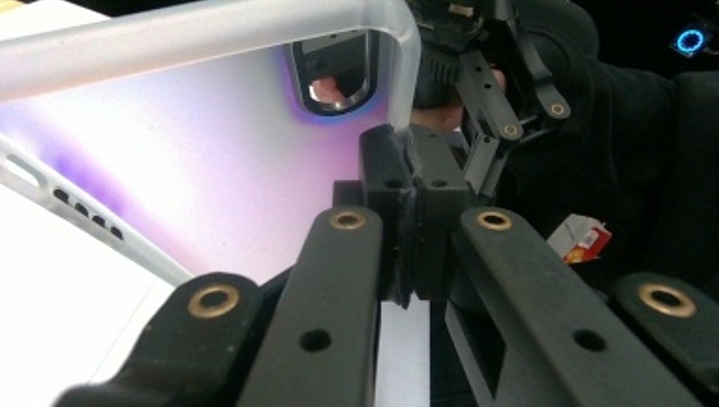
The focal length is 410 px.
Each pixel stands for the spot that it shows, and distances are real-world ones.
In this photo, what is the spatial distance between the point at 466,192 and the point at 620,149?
1.019ft

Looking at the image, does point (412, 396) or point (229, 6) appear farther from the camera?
point (412, 396)

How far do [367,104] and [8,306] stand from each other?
25.6 centimetres

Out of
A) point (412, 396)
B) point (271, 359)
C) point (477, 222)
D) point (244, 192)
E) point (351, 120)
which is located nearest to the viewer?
point (271, 359)

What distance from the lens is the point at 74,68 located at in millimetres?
81

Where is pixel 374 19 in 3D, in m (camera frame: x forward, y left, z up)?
(0.088, -0.003, 0.040)

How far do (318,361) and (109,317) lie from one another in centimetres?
25.8

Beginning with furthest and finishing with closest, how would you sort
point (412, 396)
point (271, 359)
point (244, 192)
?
point (412, 396)
point (244, 192)
point (271, 359)

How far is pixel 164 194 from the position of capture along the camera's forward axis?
0.145 meters

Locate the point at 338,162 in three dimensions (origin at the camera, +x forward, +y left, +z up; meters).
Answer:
(0.152, 0.008, 0.015)

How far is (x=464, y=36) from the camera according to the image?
7.08 inches

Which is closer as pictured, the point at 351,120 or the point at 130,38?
the point at 130,38

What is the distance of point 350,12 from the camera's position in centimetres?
8.6

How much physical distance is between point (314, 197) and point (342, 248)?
0.095 metres

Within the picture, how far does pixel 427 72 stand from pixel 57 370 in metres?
0.255

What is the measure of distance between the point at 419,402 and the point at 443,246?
0.733ft

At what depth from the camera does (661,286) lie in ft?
0.207

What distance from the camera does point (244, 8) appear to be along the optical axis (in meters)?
0.081

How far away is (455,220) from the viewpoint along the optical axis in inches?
3.46

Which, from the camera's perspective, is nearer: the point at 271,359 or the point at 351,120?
the point at 271,359

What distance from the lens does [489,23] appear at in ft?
0.611

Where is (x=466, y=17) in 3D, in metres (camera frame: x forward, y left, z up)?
(0.183, -0.049, 0.085)

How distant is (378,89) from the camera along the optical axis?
0.123 meters
